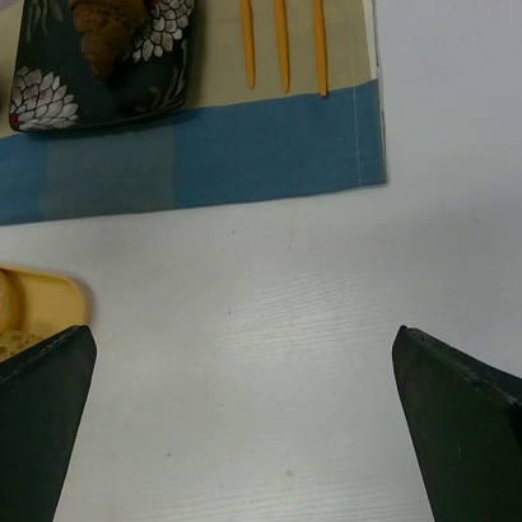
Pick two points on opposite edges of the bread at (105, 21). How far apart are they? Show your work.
True size ≈ 6.7 cm
Endpoints: (76, 26), (146, 15)
Apparent size = √((146 − 76)² + (26 − 15)²) = 71 px
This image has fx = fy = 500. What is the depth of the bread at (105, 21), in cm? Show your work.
Distance = focal length × true size ÷ apparent size = 500 × 6.7 ÷ 71 = 47.2 cm
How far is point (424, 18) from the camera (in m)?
0.415
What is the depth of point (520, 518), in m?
0.079
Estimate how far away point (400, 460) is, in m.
0.353
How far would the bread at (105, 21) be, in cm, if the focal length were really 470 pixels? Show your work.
Distance = focal length × true size ÷ apparent size = 470 × 6.7 ÷ 71 = 44.4 cm
